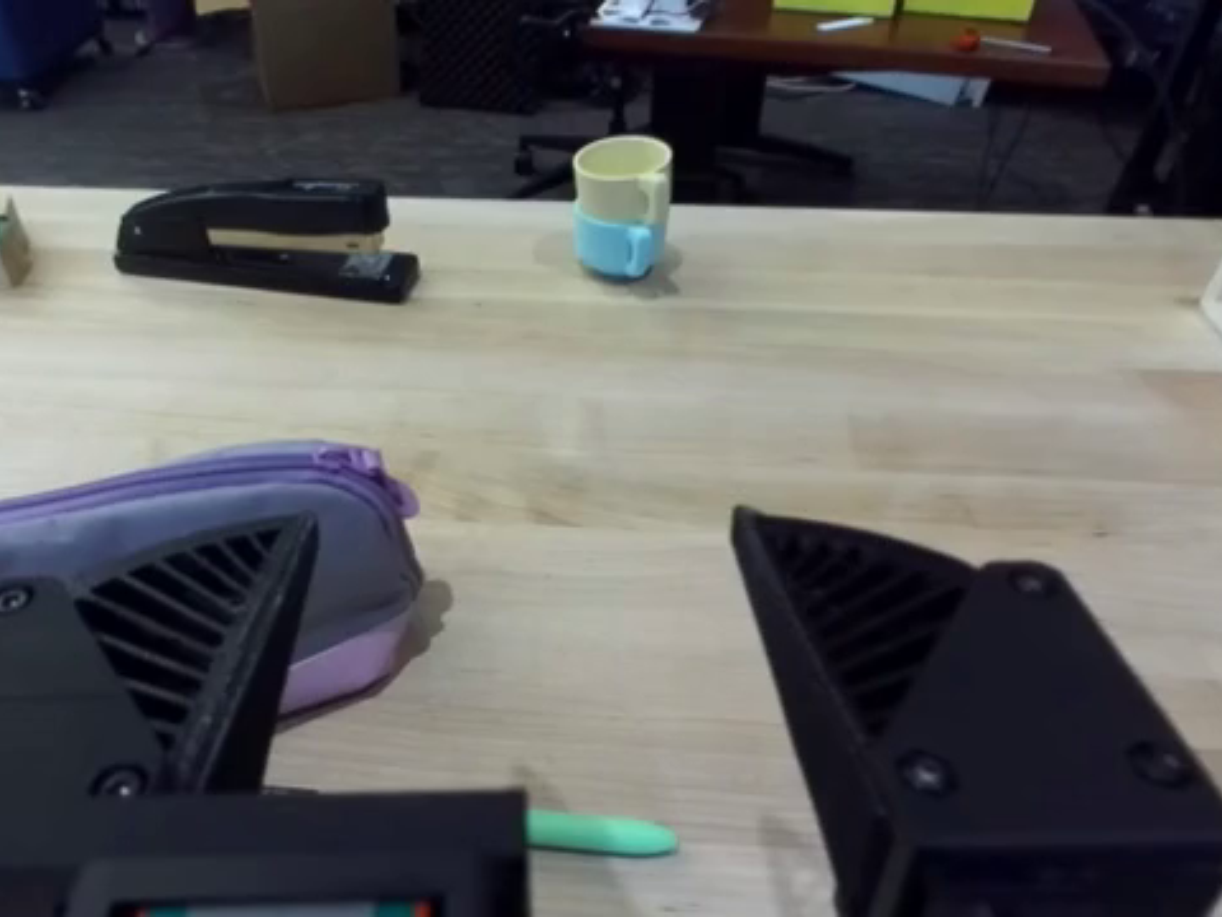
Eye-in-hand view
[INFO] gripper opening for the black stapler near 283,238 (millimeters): 61
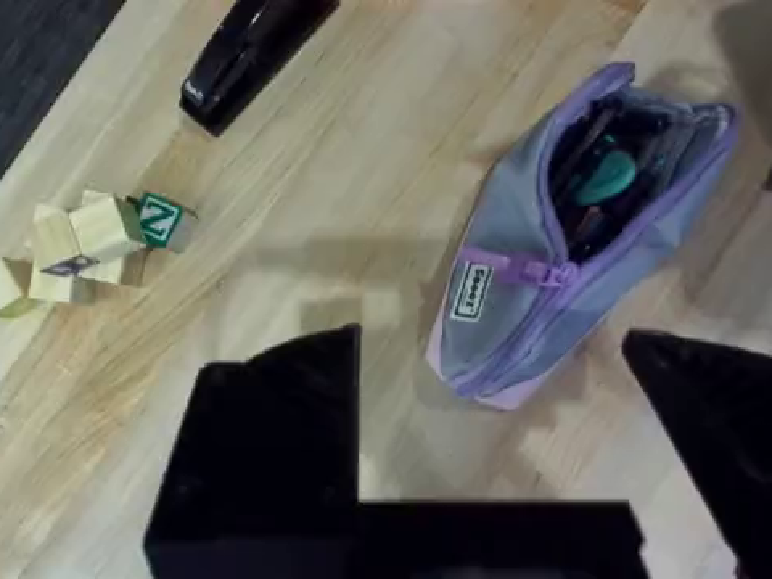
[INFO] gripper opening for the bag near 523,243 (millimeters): 103
